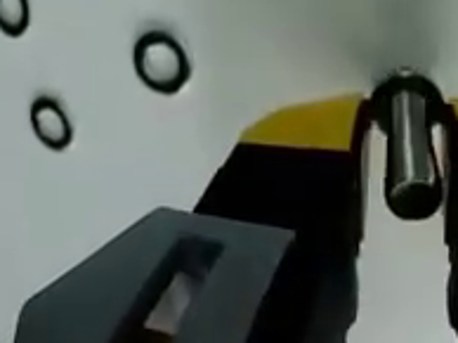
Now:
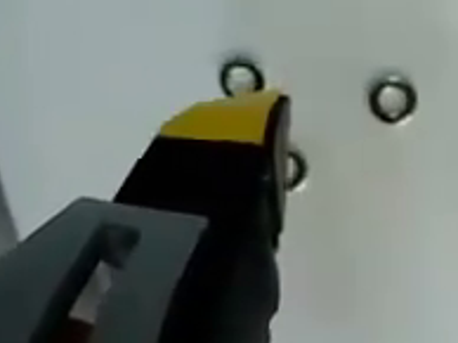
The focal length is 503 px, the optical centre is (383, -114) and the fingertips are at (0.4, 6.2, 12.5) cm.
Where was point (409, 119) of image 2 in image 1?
[188, 89]
